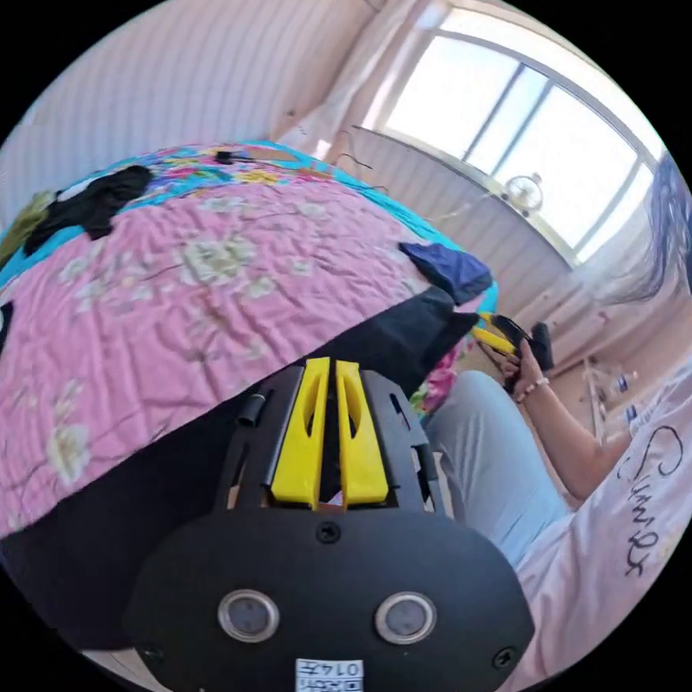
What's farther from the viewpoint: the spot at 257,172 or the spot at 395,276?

The spot at 257,172.

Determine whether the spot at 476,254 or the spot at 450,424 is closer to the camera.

The spot at 450,424.

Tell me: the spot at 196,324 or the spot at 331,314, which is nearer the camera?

The spot at 196,324.

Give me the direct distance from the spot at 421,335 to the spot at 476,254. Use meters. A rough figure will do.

Around 1.62 meters.

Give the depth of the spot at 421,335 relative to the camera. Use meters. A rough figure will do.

Around 0.52 meters.

